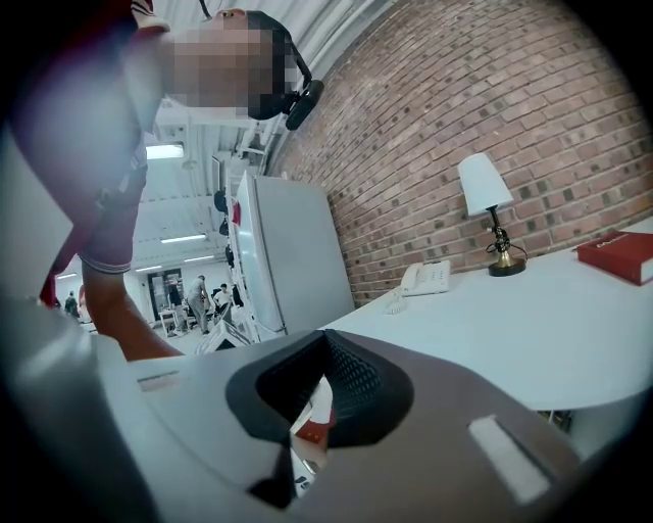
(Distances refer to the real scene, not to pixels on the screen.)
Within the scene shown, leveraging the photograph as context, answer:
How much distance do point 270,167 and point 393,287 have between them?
238.0 cm

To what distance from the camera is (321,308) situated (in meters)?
0.857

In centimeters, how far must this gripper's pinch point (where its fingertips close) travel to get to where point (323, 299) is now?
80.1

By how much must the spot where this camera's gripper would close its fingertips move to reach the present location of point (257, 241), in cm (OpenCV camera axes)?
(-32.8, -12.6, 59.6)

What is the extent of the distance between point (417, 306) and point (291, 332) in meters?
0.596

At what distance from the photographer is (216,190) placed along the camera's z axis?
90.60 inches

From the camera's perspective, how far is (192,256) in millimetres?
3557

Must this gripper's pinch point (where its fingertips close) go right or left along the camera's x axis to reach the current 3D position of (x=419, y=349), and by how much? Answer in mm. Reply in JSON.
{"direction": "right", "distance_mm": 157}

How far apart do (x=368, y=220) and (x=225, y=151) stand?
91.68 inches

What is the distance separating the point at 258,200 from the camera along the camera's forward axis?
0.742 metres

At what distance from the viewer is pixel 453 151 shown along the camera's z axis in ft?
1.540

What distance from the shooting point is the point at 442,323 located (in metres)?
0.253

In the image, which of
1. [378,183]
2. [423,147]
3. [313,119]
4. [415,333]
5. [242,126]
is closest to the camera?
[415,333]

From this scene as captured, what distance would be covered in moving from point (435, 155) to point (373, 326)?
0.755 m

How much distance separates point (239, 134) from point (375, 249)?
2404 mm

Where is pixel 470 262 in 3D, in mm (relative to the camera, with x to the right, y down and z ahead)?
(601, 22, 505)

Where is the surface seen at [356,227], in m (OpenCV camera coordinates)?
(0.195, -0.194, 0.994)

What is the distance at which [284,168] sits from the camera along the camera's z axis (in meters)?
1.749

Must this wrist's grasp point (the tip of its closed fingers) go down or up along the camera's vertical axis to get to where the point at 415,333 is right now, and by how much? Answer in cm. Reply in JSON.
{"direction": "down", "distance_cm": 9.8}

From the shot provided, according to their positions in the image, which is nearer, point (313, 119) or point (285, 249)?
point (285, 249)

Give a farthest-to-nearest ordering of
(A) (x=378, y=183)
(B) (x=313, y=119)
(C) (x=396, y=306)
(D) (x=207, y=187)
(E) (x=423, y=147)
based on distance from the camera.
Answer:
(D) (x=207, y=187) > (B) (x=313, y=119) > (A) (x=378, y=183) > (E) (x=423, y=147) > (C) (x=396, y=306)

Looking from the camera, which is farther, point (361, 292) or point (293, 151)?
point (293, 151)

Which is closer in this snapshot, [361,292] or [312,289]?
[312,289]

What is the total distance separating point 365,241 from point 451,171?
23.63 inches

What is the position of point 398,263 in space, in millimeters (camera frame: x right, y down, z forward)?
(389, 35, 793)

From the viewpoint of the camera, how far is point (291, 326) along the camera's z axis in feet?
2.367

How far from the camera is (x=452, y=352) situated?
0.538ft
